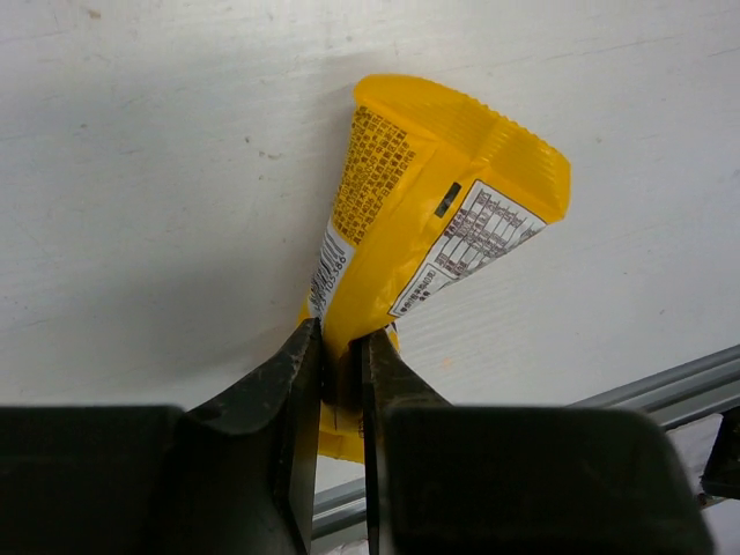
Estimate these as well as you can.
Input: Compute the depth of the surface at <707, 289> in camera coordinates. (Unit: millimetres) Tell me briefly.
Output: Roughly 226 millimeters.
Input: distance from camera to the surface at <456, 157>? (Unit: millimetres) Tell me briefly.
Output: Roughly 113 millimeters.
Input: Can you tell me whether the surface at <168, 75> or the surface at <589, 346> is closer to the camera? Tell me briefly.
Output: The nearer one is the surface at <168, 75>.
